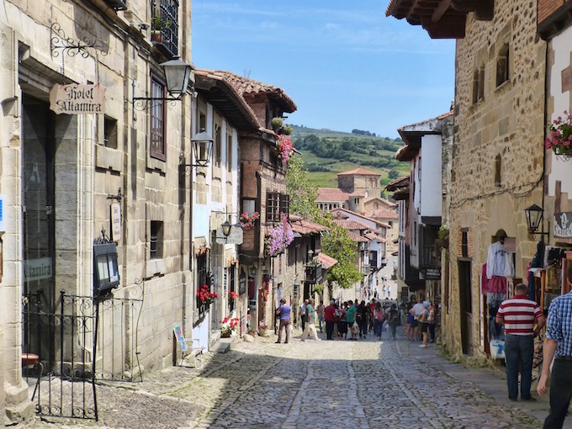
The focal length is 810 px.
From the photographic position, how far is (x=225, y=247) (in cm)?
2256

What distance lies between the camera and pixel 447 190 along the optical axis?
24.8m

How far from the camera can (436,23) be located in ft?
56.4

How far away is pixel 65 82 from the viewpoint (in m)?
9.81

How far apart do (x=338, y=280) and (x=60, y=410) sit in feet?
158

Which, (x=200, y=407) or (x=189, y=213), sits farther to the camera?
(x=189, y=213)

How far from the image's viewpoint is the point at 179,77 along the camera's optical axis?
11959mm

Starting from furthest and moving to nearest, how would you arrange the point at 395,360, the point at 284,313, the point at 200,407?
the point at 284,313, the point at 395,360, the point at 200,407

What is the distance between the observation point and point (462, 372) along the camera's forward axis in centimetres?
1435

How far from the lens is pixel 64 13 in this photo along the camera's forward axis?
966cm

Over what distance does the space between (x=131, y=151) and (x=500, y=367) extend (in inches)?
283

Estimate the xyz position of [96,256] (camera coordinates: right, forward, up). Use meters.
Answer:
(-2.51, 10.71, -0.56)

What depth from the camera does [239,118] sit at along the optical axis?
22937mm

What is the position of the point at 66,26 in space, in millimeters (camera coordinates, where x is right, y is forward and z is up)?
(-2653, 9781, 2277)

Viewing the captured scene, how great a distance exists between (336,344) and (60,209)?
631 inches

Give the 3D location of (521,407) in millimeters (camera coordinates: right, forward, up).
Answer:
(2842, 9886, -2326)

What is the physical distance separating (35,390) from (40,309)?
1.80 metres

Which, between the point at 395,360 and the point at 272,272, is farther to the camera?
the point at 272,272

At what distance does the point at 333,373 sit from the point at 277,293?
17989 millimetres

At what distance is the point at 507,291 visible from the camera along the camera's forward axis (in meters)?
13.6

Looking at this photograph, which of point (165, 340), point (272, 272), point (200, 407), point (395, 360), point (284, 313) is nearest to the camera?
point (200, 407)

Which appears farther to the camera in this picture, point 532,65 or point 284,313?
point 284,313

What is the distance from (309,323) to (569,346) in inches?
836
